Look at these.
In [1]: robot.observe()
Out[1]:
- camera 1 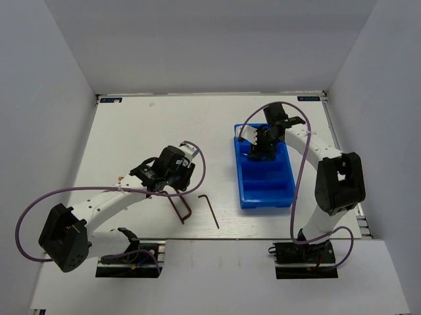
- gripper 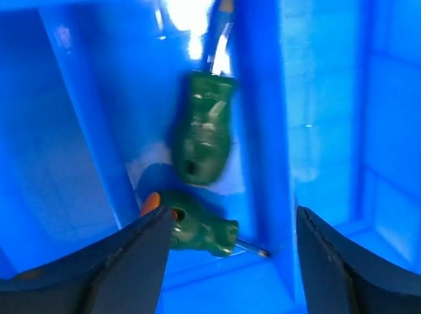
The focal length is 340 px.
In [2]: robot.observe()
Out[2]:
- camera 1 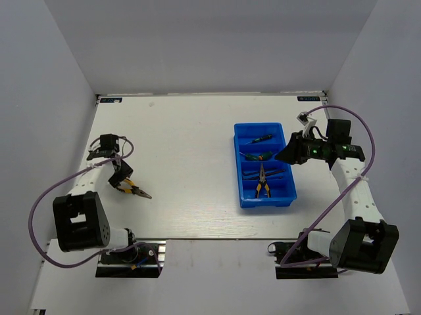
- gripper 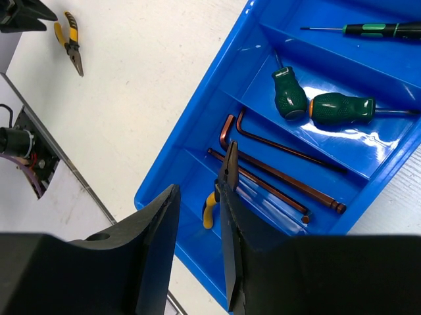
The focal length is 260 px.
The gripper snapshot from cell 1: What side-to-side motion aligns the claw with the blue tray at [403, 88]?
3.7 inches right
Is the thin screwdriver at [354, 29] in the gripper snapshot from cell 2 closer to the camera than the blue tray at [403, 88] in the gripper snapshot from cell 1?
no
